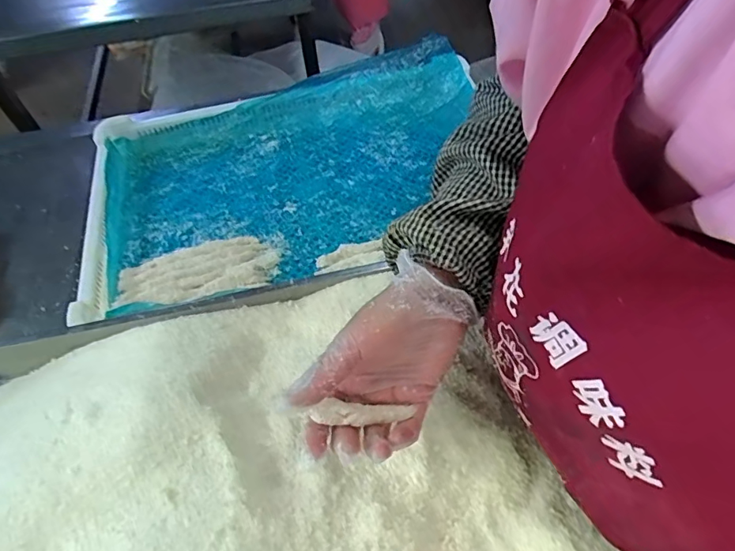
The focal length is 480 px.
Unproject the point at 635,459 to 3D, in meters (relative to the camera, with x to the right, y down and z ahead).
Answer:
(0.131, 0.091, 0.237)

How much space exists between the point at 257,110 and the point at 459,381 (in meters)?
0.563

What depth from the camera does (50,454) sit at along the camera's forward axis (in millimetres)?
422

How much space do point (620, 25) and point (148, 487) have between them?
46.6cm

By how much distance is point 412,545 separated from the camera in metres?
0.379

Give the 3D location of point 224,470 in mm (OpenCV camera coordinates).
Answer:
(-121, 165, 407)

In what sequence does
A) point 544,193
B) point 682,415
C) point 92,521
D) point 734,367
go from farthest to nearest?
1. point 92,521
2. point 544,193
3. point 682,415
4. point 734,367

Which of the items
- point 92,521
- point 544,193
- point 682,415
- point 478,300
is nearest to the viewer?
point 682,415

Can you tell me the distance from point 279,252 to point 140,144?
1.071ft

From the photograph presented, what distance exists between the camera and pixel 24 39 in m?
1.019

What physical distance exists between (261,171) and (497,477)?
53.6 centimetres

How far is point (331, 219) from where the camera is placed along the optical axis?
0.671 meters

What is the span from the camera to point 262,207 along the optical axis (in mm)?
688

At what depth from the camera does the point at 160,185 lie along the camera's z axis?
0.733m

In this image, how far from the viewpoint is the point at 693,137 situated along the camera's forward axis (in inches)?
7.39

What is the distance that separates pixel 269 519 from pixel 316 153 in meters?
0.535

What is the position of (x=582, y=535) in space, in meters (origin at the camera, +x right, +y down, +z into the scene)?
(0.171, 0.207, 0.383)

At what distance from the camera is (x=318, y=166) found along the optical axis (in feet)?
2.405

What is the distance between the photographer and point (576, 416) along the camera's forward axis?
0.840 feet

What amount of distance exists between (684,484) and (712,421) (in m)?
0.042

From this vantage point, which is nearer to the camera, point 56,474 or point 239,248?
point 56,474

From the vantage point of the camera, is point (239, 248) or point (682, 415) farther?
point (239, 248)
